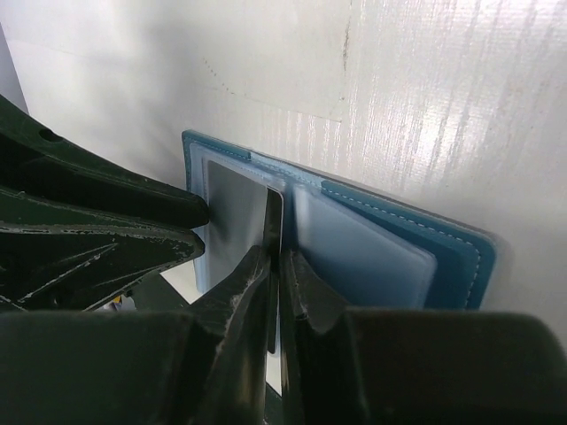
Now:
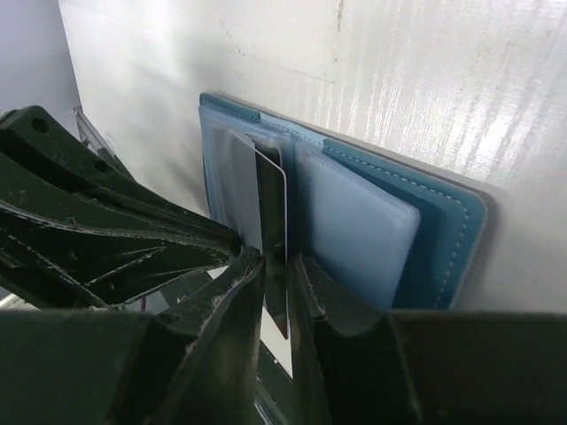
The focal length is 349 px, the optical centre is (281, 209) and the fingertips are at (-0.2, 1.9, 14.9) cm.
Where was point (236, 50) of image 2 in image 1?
[224, 89]
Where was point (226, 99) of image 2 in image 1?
[212, 138]
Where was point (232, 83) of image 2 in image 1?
[218, 121]
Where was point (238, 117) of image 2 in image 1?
[227, 155]
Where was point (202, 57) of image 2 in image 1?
[181, 94]
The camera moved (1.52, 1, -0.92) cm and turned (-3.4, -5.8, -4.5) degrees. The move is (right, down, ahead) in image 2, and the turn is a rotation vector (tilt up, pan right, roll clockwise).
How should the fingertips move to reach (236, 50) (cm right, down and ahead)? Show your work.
Same point in image 1: (224, 89)
Lens distortion: small
With the camera's turn undone = (224, 89) rotated by (3.4, 5.8, 4.5) degrees = (269, 64)
Parallax in x = 269 - 236 = 33 px
Pixels from centre = 269 - 281 = -12 px
Depth = (focal length · move right - pixels from centre · move ahead) / parallax = (349 · 1.52 - (-12) · (-0.92)) / 33 = (530.48 - 11.04) / 33 = 519.44 / 33 = 15.7 cm
Right of the camera = (x - centre x) · depth / focal length = (236 - 281) · 15.7 / 349 = -2.0 cm
Down from the camera = (y - centre y) · depth / focal length = (50 - 209) · 15.7 / 349 = -7.2 cm
From the fingertips = (right, down, depth) - fingertips = (-2.0, -7.2, 15.7) - (-0.2, 1.9, 14.9) = (-1.8, -9.1, 0.8) cm
Between the fingers? no
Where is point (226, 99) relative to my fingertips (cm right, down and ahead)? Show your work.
Same point in image 1: (212, 138)
Lens distortion: small
With the camera's turn undone = (212, 138) rotated by (3.4, 5.8, 4.5) degrees = (254, 113)
Parallax in x = 254 - 226 = 28 px
Pixels from centre = 254 - 281 = -27 px
Depth = (focal length · move right - pixels from centre · move ahead) / parallax = (349 · 1.52 - (-27) · (-0.92)) / 28 = (530.48 - 24.84) / 28 = 505.64 / 28 = 18.1 cm
Right of the camera = (x - centre x) · depth / focal length = (226 - 281) · 18.1 / 349 = -2.9 cm
Down from the camera = (y - centre y) · depth / focal length = (99 - 209) · 18.1 / 349 = -5.7 cm
From the fingertips = (right, down, depth) - fingertips = (-2.9, -5.7, 18.1) - (-0.2, 1.9, 14.9) = (-2.7, -7.6, 3.2) cm
Between the fingers? no
